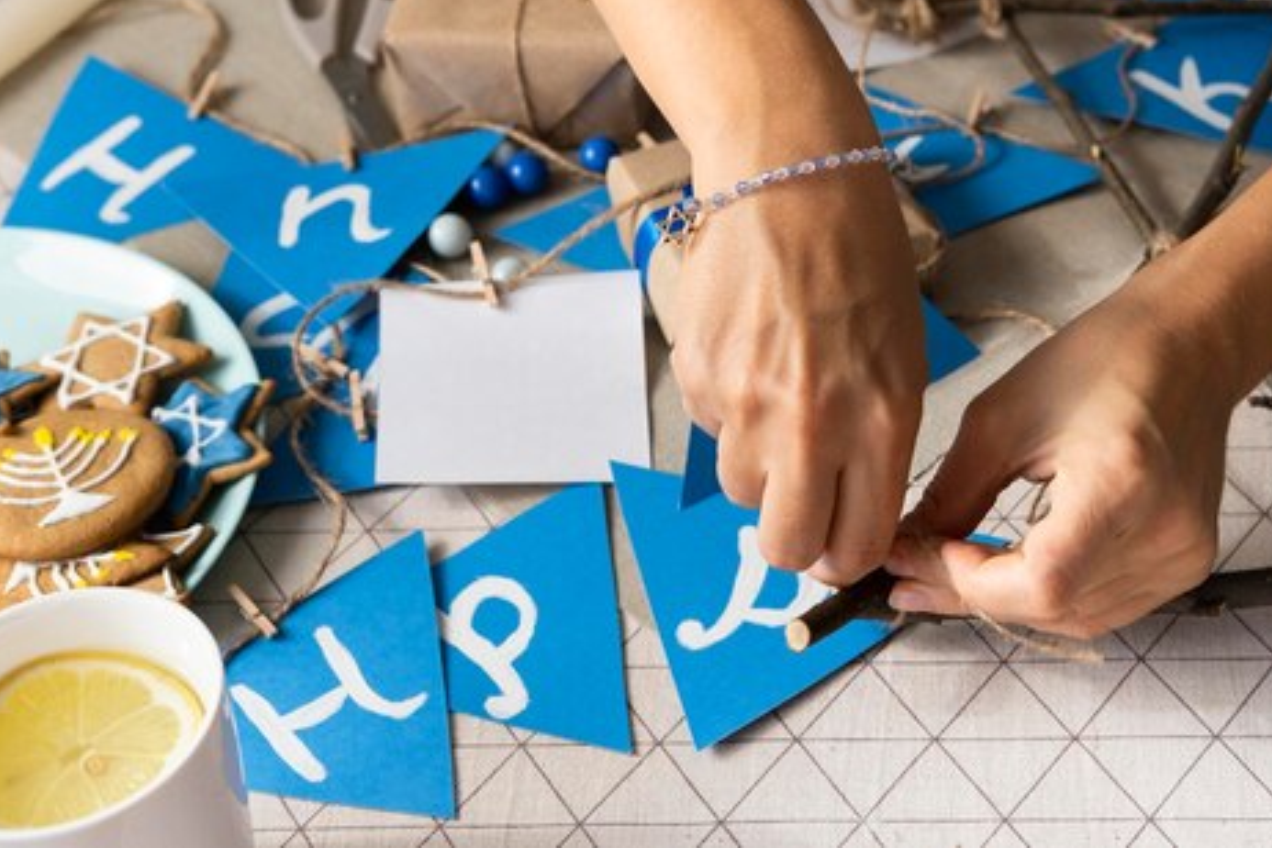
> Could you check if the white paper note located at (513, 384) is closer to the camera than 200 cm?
Yes
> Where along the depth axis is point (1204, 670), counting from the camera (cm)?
110.3 cm
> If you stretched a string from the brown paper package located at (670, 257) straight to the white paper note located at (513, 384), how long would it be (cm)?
8.8 cm
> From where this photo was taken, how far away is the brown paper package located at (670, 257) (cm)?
116.7 cm
